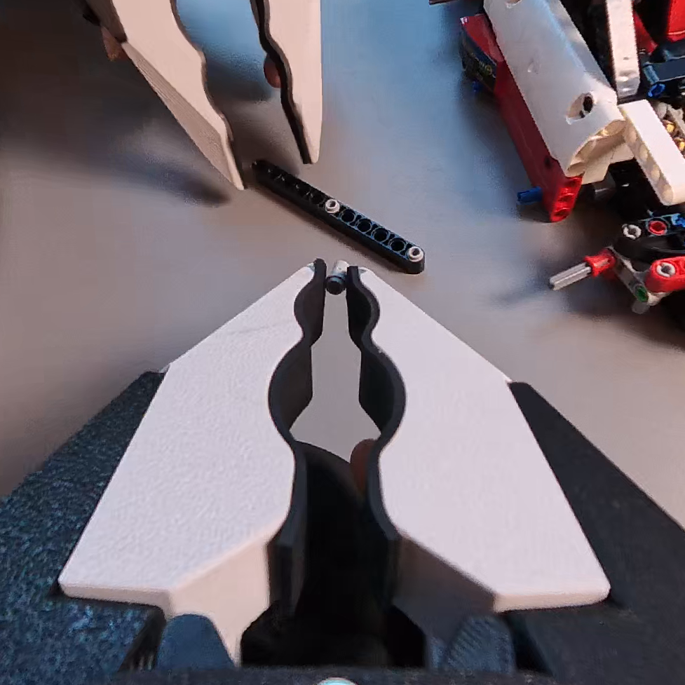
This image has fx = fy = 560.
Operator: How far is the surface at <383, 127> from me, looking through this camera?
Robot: The surface at <383, 127> sits about 24.7 centimeters away.
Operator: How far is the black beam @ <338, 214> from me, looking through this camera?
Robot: The black beam @ <338, 214> sits about 22.1 centimeters away.
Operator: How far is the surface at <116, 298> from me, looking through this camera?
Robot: The surface at <116, 298> sits about 22.5 centimeters away.
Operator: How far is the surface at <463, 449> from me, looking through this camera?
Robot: The surface at <463, 449> sits about 8.3 centimeters away.
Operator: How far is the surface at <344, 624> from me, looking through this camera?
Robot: The surface at <344, 624> sits about 14.8 centimeters away.
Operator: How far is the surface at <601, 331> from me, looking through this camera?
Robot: The surface at <601, 331> sits about 19.3 centimeters away.
